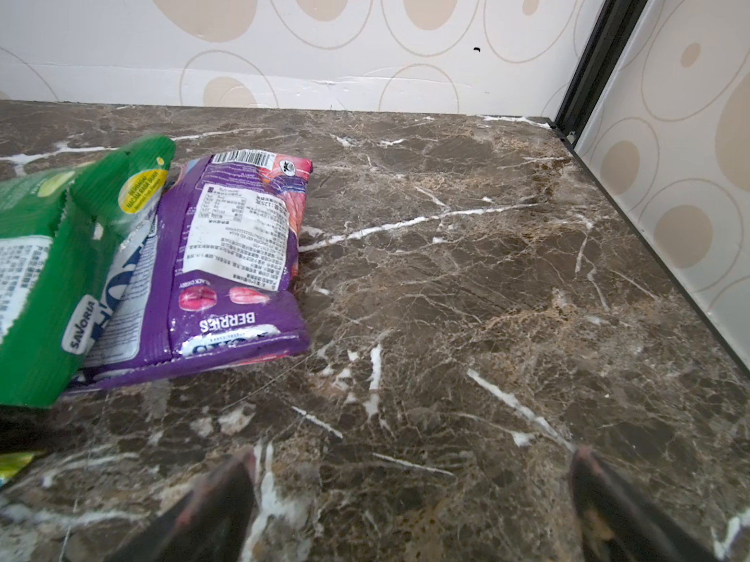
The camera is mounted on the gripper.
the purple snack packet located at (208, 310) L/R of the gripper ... Left
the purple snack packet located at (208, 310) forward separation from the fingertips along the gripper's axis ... 2.7 inches
